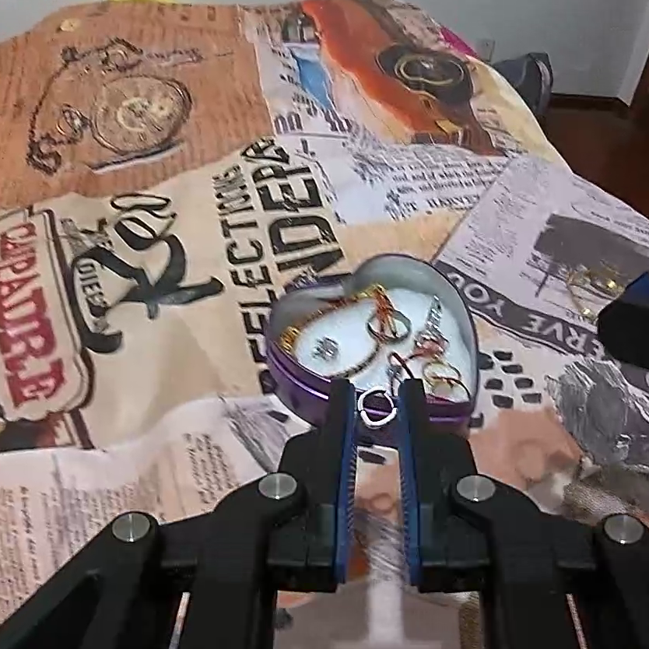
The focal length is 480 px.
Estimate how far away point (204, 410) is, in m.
0.20
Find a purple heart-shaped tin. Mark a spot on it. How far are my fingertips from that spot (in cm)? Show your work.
Where the fingertips would meet: at (379, 400), depth ~ 13.1 cm
Purple heart-shaped tin: at (302, 373), depth ~ 19.3 cm
Ahead = object depth - fingertip depth = 19.3 - 13.1 = 6.2 cm
Right of the fingertips ~ -3.2 cm
Down from the fingertips ~ 0.6 cm
Distance = sqrt(ahead**2 + right**2 + down**2) = sqrt(6.2**2 + (-3.2)**2 + 0.6**2) = 7.0 cm
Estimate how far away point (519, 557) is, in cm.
6.0
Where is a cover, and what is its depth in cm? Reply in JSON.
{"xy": [84, 459], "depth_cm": 18.1}
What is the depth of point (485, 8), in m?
1.50
